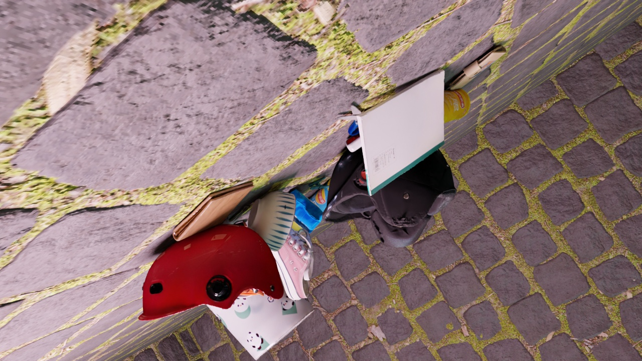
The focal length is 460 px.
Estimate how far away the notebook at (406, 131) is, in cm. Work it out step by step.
Edge pixels: (444, 70), (370, 194)
Physical span ≈ 24.6 cm
Span in pixels = √((444 - 370)² + (194 - 70)²) = 144 px
Distance from the camera = focal length · physical span / span in pixels = 460 · 24.6 / 144 = 78.6 cm
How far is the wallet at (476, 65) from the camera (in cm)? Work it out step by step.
Edge pixels: (448, 89), (503, 46)
Physical span ≈ 14.3 cm
Span in pixels = √((503 - 448)² + (89 - 46)²) = 70 px
Distance from the camera = focal length · physical span / span in pixels = 460 · 14.3 / 70 = 94.0 cm
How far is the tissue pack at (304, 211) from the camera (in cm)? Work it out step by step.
Edge pixels: (290, 192), (321, 217)
Physical span ≈ 9.3 cm
Span in pixels = √((321 - 290)² + (217 - 192)²) = 40 px
Distance from the camera = focal length · physical span / span in pixels = 460 · 9.3 / 40 = 107.0 cm
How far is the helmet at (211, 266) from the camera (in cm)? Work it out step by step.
Edge pixels: (142, 287), (275, 261)
Physical span ≈ 23.5 cm
Span in pixels = √((275 - 142)² + (287 - 261)²) = 136 px
Distance from the camera = focal length · physical span / span in pixels = 460 · 23.5 / 136 = 79.5 cm
